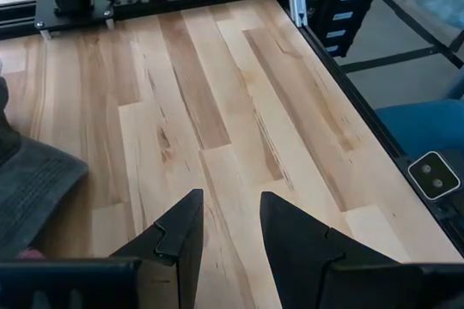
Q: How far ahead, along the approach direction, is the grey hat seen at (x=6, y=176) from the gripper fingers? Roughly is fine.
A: 14 centimeters.
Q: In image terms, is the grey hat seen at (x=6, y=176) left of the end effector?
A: Yes
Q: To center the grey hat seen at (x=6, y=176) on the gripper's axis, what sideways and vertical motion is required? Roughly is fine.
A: Left by 21 centimeters and down by 5 centimeters.
